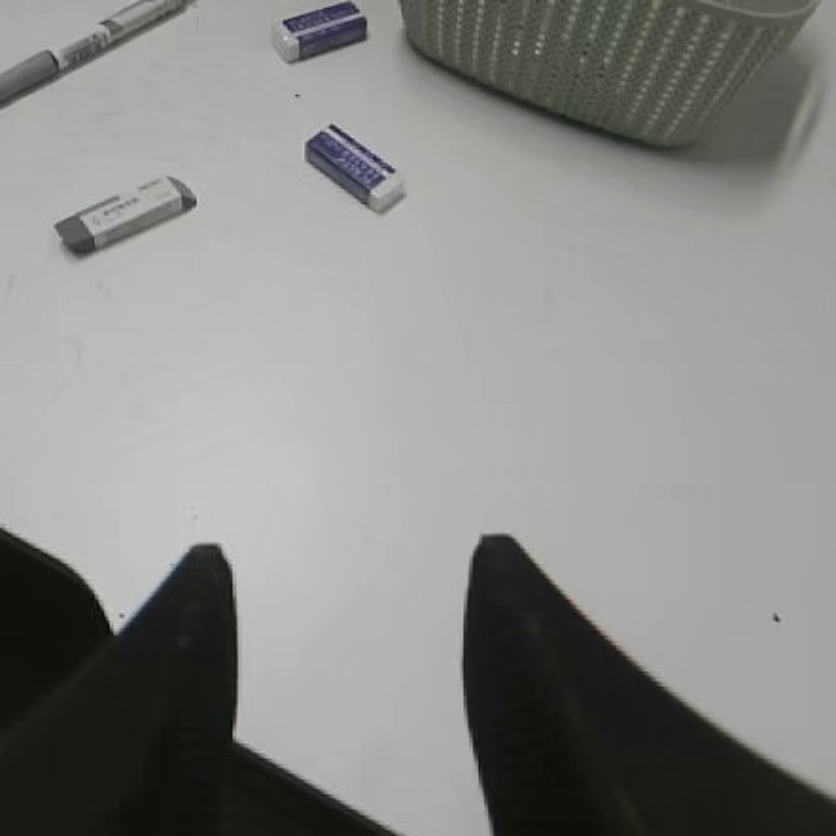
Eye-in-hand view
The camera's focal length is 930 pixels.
Q: Please report the distance between the fingertips and the basket @ (609, 55).
A: 38.5 cm
Q: Please report the distance between the fingertips and the pen @ (70, 52).
A: 43.8 cm
